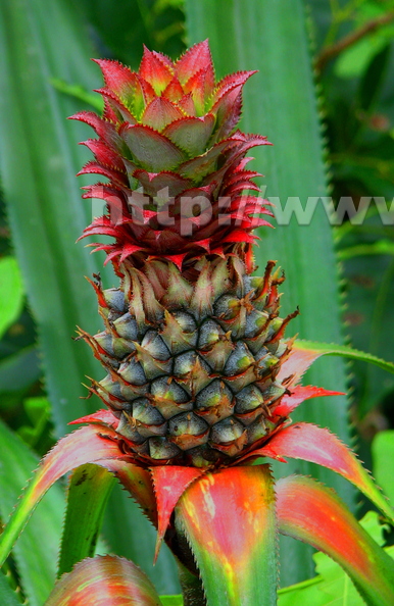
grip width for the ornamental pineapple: 73 mm.
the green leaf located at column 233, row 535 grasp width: 32 mm.
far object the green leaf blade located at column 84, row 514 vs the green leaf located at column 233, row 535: The green leaf blade.
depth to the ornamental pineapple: 369 mm.
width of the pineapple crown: 76 mm.
